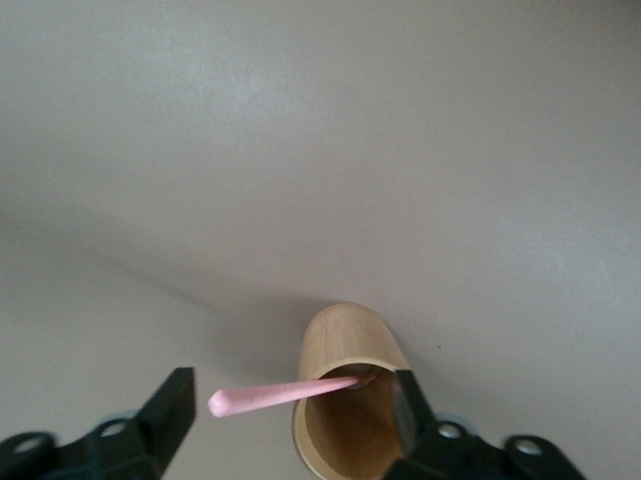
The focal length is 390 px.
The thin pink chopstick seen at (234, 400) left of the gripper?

yes

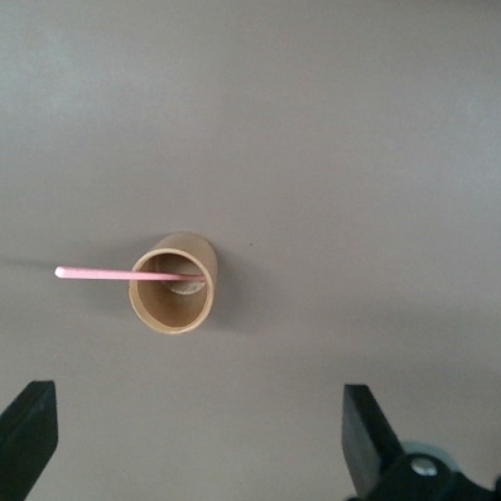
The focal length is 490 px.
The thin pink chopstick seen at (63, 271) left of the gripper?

yes

